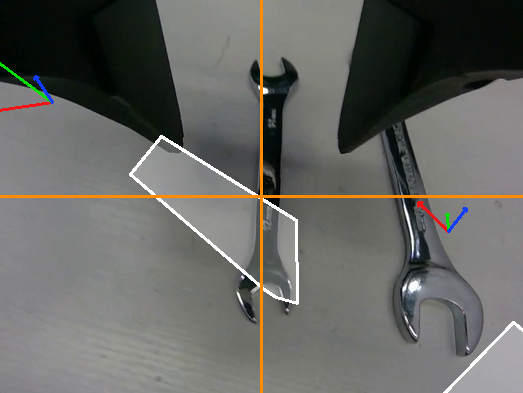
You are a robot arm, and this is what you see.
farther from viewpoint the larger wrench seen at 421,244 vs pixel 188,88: pixel 188,88
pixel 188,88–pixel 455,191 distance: 6.3 in
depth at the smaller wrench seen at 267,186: 6.4 in
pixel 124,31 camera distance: 3.3 in
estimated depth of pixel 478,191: 6.9 in
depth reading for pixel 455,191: 6.9 in
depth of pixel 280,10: 8.7 in
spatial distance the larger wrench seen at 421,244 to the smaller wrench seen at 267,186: 3.2 in
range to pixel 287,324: 5.5 in
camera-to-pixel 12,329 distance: 5.2 in
